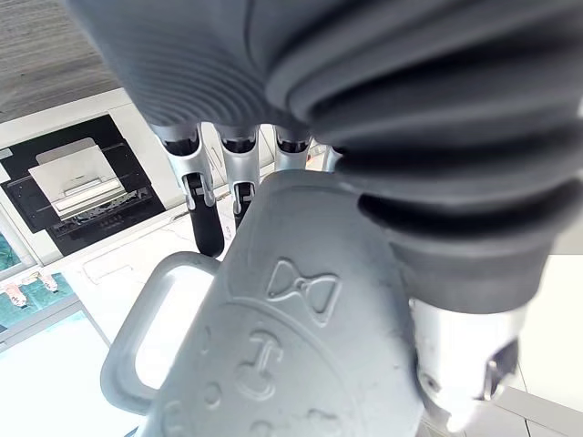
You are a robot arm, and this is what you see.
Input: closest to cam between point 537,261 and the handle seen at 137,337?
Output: Point 537,261
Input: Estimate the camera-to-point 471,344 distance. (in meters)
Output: 0.062 metres
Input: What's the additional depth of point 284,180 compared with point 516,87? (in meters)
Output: 0.046 metres
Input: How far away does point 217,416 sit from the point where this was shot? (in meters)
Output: 0.072 metres
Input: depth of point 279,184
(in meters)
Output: 0.089 metres
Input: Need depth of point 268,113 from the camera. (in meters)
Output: 0.084 metres
